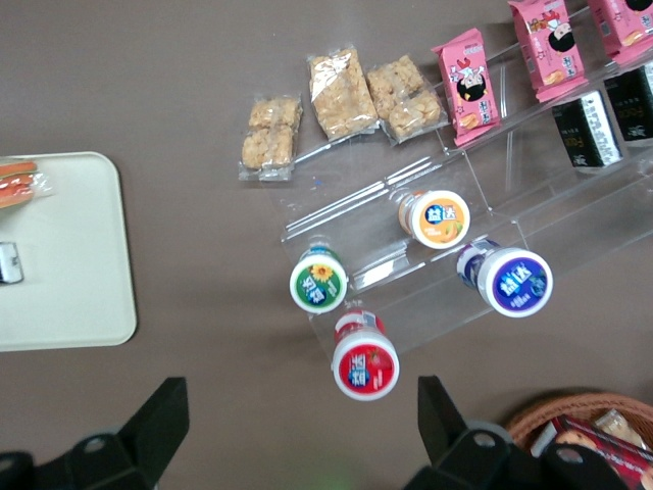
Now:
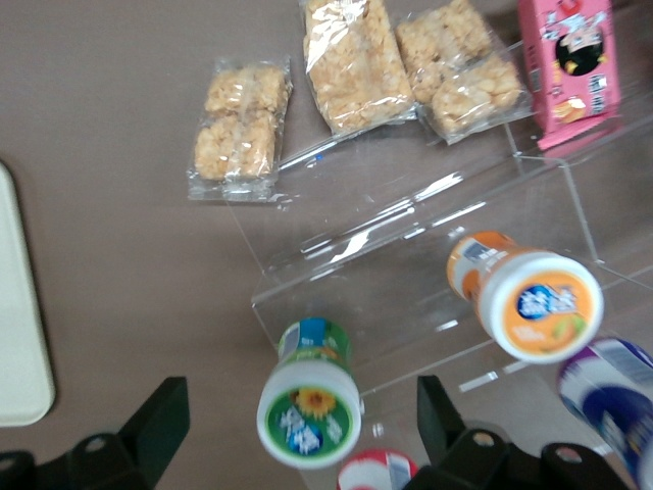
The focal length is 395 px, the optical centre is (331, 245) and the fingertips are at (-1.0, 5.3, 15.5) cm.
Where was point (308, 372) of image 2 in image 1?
[317, 257]
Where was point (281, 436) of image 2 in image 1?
[303, 292]
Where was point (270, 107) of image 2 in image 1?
[289, 123]
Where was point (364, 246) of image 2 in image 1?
[350, 209]
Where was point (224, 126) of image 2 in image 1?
[261, 134]
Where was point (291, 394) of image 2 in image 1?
[308, 268]
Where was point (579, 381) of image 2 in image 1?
[463, 260]
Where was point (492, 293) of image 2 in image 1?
[413, 211]
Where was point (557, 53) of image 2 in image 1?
[458, 88]
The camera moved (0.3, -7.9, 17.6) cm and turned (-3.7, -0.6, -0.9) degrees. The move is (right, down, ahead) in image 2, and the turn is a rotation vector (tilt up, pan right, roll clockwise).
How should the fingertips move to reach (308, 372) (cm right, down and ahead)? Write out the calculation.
Match in image 1: (317, 257)
Lens distortion: small
Without the rotation = (317, 257) rotated by (3.7, 0.6, 0.9) degrees = (321, 231)
Disparity in y = 231 - 372 = -141 px
Pixels from centre = 231 - 245 = -14 px
Depth = (focal length * move down - pixels from centre * move ahead) / disparity = (395 * (-7.9) - (-14) * 17.6) / (-141) = (-3120.5 - (-246.4)) / (-141) = -2874.1 / (-141) = 20.4 cm
Right of the camera = (x - centre x) * depth / focal length = (308 - 331) * 20.4 / 395 = -1.2 cm
Down from the camera = (y - centre y) * depth / focal length = (372 - 245) * 20.4 / 395 = 6.6 cm
Offset = (right, down, depth) - fingertips = (-1.2, 6.6, 20.4) - (-1.0, 5.3, 15.5) = (-0.2, 1.3, 4.9) cm
Between the fingers? no
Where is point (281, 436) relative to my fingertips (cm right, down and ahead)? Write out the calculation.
Match in image 1: (303, 292)
Lens distortion: small
Without the rotation = (303, 292) rotated by (3.7, 0.6, 0.9) degrees = (307, 266)
Disparity in y = 266 - 436 = -170 px
Pixels from centre = 266 - 245 = 21 px
Depth = (focal length * move down - pixels from centre * move ahead) / disparity = (395 * (-7.9) - 21 * 17.6) / (-170) = (-3120.5 - 369.6) / (-170) = -3490.1 / (-170) = 20.5 cm
Right of the camera = (x - centre x) * depth / focal length = (281 - 331) * 20.5 / 395 = -2.6 cm
Down from the camera = (y - centre y) * depth / focal length = (436 - 245) * 20.5 / 395 = 9.9 cm
Offset = (right, down, depth) - fingertips = (-2.6, 9.9, 20.5) - (-1.0, 5.3, 15.5) = (-1.6, 4.6, 5.0) cm
Between the fingers? no
